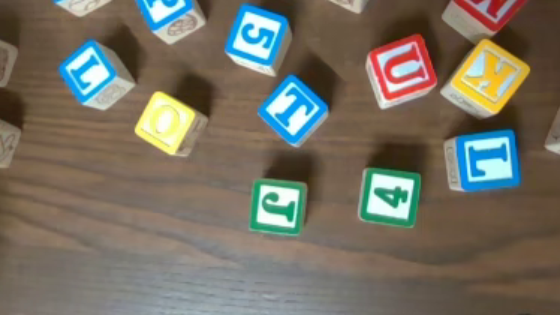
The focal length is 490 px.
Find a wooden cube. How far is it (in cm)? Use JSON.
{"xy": [169, 126], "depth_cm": 29.4}
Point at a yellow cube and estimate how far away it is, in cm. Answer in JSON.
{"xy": [485, 81], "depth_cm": 26.0}
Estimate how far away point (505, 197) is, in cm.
28.8
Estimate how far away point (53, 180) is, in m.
0.343
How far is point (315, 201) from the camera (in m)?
0.309
